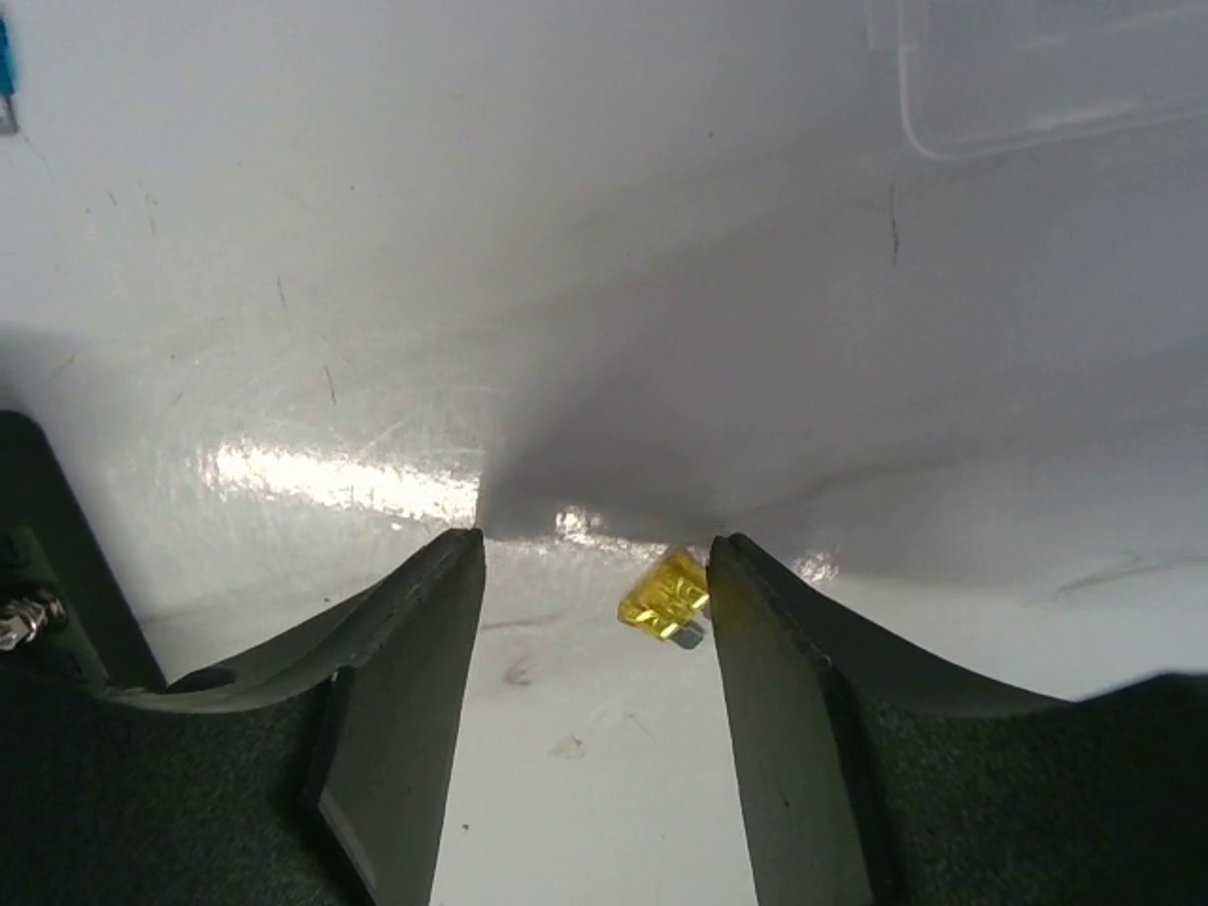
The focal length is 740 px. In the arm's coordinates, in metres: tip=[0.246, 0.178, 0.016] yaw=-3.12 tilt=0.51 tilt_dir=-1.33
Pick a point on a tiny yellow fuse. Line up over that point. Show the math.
Tiny yellow fuse: pixel (665, 603)
Spot straight below the gripper: (585, 535)
Gap right in the picture ≈ 0.017 m
Gap up in the picture ≈ -0.015 m
Picture right, in the arm's axes = (cos(yaw), sin(yaw)) = (cos(-3.12), sin(-3.12)) = (-1.000, -0.022)
Picture up, in the arm's axes = (-sin(yaw), cos(yaw)) = (0.022, -1.000)
Move = gap right * picture right + gap up * picture up = 0.017 * (-1.000, -0.022) + (-0.015) * (0.022, -1.000) = (-0.017, 0.015) m
Goal = tip + move = (0.246, 0.178) + (-0.017, 0.015) = (0.229, 0.193) m
Length of the move = sqrt((-0.017)^2 + 0.015^2) = 0.023 m
Lined up before the move (within 0.02 m)? 0.023 >= 0.02, so no
